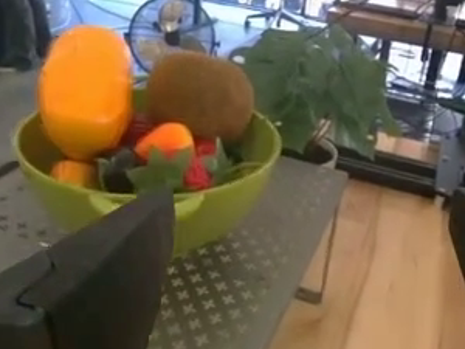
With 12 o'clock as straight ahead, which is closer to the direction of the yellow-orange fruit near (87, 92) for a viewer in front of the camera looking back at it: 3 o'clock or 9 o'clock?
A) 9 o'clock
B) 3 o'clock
B) 3 o'clock
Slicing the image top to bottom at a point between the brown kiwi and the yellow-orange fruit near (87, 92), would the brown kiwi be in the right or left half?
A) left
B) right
B) right
